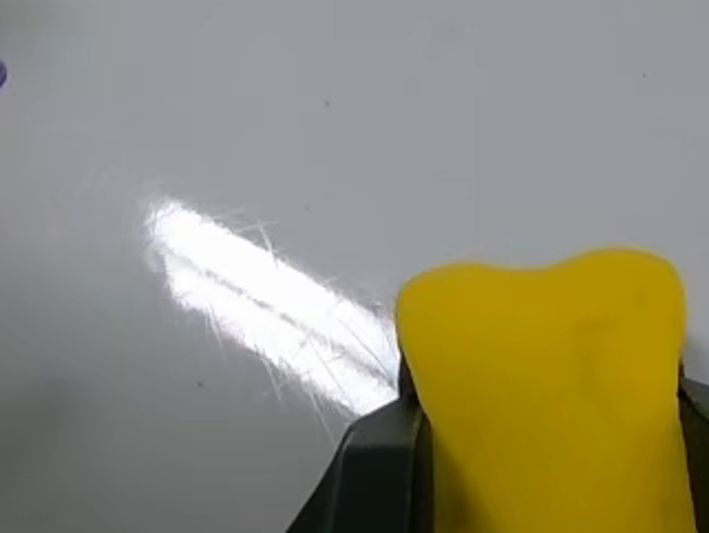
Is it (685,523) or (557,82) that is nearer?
(685,523)

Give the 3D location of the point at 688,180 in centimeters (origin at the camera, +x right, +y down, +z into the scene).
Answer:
(4.9, -1.3, 12.5)

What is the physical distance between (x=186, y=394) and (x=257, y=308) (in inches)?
0.64

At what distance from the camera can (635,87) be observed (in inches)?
5.29

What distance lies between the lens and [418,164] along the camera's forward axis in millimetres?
138

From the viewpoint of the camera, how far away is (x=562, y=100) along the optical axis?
13.7 cm

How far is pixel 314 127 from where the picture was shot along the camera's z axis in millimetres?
145

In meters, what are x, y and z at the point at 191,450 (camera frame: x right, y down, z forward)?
(-0.023, 0.026, 0.126)

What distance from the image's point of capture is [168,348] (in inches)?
5.27

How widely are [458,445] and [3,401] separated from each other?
0.08 metres

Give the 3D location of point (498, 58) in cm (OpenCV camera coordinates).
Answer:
(2.3, -3.4, 14.2)

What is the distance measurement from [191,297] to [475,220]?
45 millimetres

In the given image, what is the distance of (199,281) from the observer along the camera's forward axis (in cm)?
13.8

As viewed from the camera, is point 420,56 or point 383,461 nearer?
point 383,461

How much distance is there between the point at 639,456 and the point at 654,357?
12 millimetres

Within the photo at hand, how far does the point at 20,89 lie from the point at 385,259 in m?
0.08

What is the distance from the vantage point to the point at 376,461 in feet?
0.25

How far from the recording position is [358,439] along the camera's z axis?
0.272ft

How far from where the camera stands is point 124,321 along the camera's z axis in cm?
13.8

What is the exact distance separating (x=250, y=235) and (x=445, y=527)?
0.07m

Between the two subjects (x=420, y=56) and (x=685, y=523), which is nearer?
(x=685, y=523)
